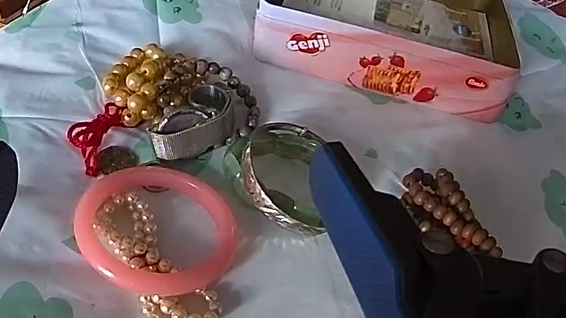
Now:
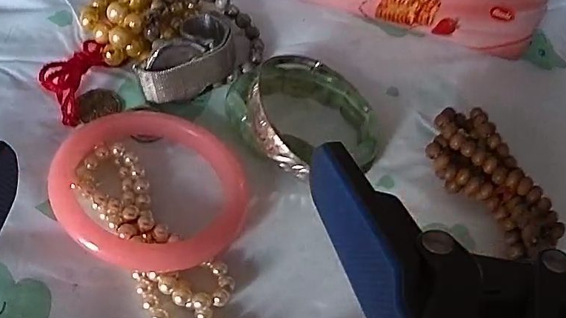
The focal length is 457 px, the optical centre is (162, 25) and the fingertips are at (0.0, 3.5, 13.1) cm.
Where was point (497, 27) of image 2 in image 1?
[473, 95]
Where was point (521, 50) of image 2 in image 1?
[497, 114]
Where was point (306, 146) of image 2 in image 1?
[289, 199]
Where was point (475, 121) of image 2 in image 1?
[440, 181]
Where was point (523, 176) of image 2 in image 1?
[479, 228]
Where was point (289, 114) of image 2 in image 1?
[277, 172]
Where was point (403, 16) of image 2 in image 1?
[386, 86]
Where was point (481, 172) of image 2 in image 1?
[441, 224]
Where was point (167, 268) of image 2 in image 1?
[167, 293]
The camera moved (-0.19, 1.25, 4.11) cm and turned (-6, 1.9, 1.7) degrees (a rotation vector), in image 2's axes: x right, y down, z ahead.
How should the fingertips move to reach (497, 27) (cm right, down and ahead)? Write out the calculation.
Match in image 1: (473, 95)
Lens distortion: too large to triangulate
Depth ≈ 22.4 cm
Right of the camera ≈ 20.5 cm
Down from the camera ≈ 0.1 cm
Offset = (right, down, depth) − fingertips = (20.5, 0.1, 22.4) − (0.0, 3.5, 13.1) = (20.5, -3.4, 9.3) cm
Is that point where the fingertips would close? no
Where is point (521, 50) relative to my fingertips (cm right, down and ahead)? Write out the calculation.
Match in image 1: (497, 114)
Lens distortion: too large to triangulate
Depth ≈ 22.3 cm
Right of the camera ≈ 22.7 cm
Down from the camera ≈ 1.6 cm
Offset = (right, down, depth) − fingertips = (22.7, 1.6, 22.3) − (0.0, 3.5, 13.1) = (22.7, -1.9, 9.2) cm
Is that point where the fingertips would close? no
